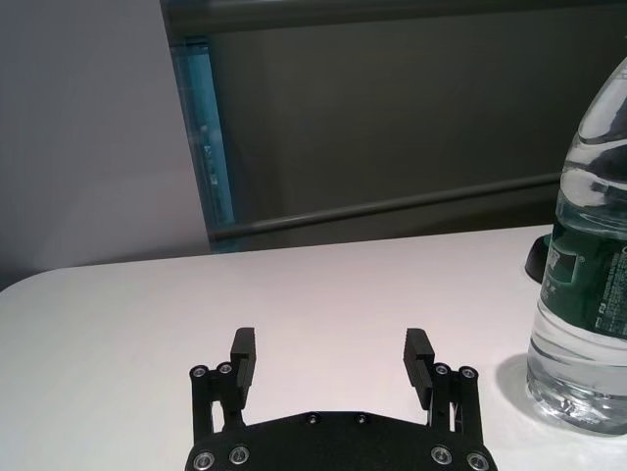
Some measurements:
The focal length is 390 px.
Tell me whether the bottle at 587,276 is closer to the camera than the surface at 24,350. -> yes
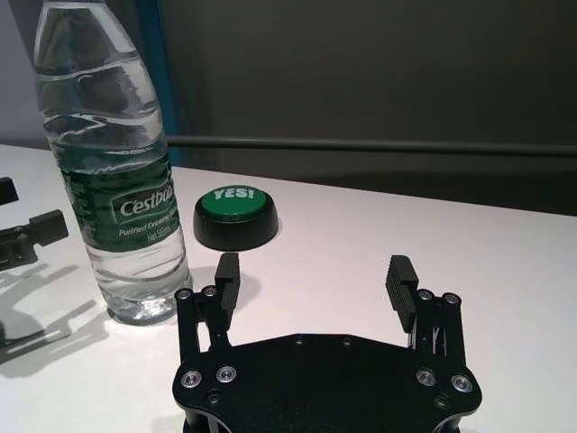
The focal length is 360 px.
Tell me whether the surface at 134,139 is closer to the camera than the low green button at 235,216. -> yes
